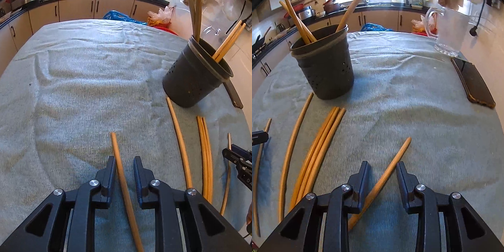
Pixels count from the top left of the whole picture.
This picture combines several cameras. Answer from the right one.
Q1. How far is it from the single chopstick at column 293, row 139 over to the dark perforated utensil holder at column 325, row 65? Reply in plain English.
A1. Straight line: 11.2 cm.

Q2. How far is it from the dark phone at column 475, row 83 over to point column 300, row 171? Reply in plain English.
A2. Straight line: 35.7 cm.

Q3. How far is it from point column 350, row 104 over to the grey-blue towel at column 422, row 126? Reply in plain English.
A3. Straight line: 10.5 cm.

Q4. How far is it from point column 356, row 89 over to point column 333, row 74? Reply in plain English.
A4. Straight line: 5.1 cm.

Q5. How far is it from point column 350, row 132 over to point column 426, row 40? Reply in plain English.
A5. Straight line: 39.2 cm.

